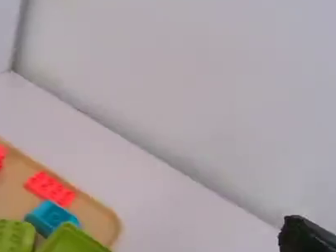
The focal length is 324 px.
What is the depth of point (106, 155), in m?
0.55
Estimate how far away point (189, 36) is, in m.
0.53
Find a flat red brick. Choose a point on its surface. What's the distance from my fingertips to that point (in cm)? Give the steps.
Where the fingertips would meet: at (125, 235), depth ≈ 9.5 cm
Flat red brick: at (49, 187), depth ≈ 43.2 cm
Ahead = object depth − fingertip depth = 43.2 − 9.5 = 33.7 cm
Right of the fingertips ≈ -10.0 cm
Down from the fingertips ≈ 5.9 cm
Straight-line distance = √(ahead² + right² + down²) = √(33.7² + (-10.0)² + 5.9²) = 35.6 cm
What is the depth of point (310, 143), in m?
0.50
